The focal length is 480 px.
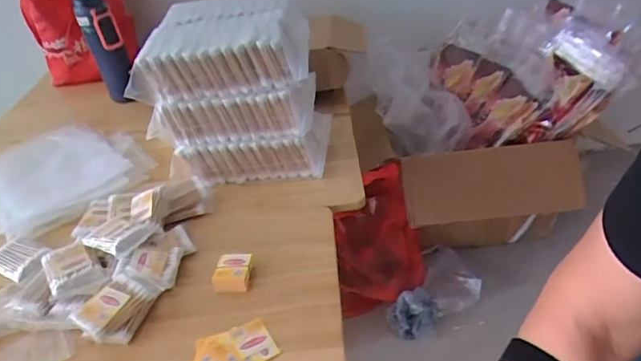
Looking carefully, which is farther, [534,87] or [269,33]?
[534,87]

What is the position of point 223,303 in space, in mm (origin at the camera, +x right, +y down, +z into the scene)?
(-114, 145, 563)

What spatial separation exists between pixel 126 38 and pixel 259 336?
3.606 ft

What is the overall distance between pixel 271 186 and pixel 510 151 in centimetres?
63.1

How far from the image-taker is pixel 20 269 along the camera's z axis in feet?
2.062

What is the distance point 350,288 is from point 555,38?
2.455 ft

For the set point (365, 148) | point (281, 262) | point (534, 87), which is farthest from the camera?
point (365, 148)

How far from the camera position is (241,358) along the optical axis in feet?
1.596

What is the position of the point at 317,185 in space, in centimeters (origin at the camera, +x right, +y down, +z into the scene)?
(-0.4, 0.8, 72.2)

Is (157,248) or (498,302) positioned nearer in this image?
(157,248)

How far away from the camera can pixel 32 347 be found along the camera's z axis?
532 mm

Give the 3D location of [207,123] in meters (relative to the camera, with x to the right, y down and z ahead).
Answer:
(-0.167, -0.083, 0.703)

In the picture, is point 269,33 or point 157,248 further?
point 269,33

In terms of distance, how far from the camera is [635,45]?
1.002 metres

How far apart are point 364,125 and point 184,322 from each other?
826 millimetres

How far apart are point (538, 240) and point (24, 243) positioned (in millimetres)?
1087

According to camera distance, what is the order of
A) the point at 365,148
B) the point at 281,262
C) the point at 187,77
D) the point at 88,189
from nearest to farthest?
the point at 281,262 → the point at 187,77 → the point at 88,189 → the point at 365,148

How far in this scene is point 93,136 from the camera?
2.972ft

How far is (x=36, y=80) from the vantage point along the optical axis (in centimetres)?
123.2

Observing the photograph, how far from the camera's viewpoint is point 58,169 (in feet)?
2.829

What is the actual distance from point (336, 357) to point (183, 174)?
0.389 m

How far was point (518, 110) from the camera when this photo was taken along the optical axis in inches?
42.79

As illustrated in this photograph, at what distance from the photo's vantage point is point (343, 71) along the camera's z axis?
1033 millimetres
